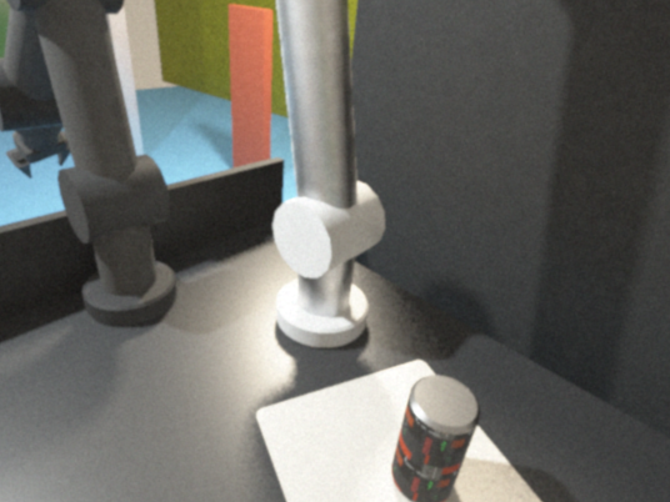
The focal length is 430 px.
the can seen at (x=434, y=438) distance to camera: 15.5 inches
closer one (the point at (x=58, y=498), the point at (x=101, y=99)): the point at (x=58, y=498)
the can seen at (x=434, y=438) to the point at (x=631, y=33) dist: 24.2 inches
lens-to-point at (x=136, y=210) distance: 22.2 inches
